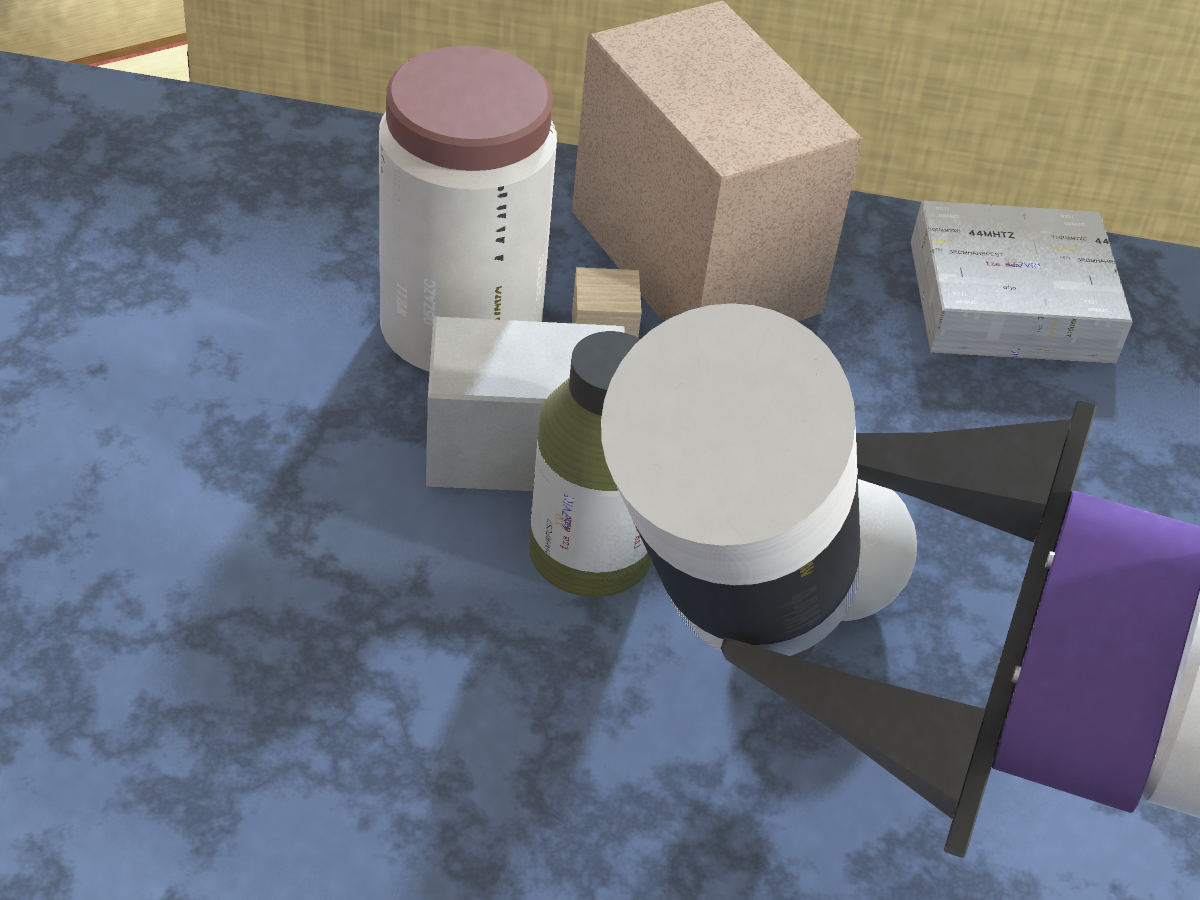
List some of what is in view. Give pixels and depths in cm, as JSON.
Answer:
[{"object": "bottle", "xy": [740, 473], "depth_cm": 43.1}]

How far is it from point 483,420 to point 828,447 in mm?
293

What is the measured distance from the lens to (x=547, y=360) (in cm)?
71.5

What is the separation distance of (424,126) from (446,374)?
0.306 ft

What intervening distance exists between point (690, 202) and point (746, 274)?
4.3 centimetres

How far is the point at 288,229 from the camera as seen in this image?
0.83 m

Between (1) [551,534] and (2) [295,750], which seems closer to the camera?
(2) [295,750]

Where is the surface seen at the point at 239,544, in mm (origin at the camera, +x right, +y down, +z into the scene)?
(-138, 36, 707)

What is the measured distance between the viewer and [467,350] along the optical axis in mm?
715

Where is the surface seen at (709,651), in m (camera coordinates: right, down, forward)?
(0.041, 0.075, 0.691)

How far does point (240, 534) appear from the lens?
2.331 feet

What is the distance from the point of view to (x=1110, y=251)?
0.83m

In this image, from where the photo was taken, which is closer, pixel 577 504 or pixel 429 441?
pixel 577 504

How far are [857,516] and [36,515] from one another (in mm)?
356

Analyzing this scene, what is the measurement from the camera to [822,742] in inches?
26.24

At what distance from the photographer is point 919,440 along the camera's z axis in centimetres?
53.8

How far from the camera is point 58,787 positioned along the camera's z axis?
62.8 cm

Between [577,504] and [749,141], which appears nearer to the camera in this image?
[577,504]
